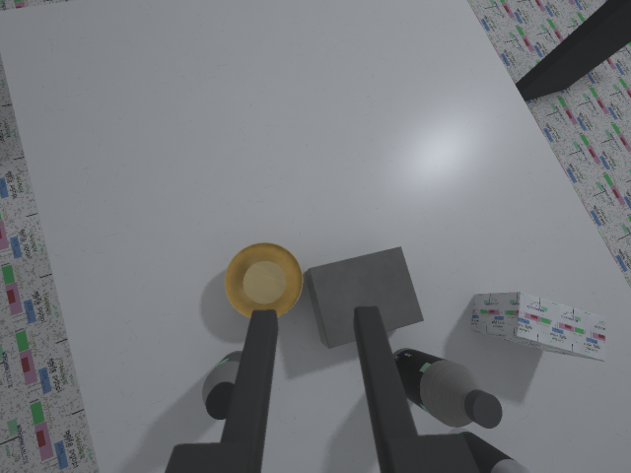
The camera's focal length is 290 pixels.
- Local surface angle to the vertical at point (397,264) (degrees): 90 degrees
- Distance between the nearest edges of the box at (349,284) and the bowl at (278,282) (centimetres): 0.8 cm
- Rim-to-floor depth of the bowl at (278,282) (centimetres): 3.3 cm
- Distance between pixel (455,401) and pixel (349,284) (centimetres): 17.0 cm
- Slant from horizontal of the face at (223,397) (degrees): 0 degrees
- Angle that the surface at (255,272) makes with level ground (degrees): 0 degrees
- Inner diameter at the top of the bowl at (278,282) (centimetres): 10.3 cm
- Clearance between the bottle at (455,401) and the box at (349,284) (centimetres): 4.0 cm
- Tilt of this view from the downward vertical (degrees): 15 degrees
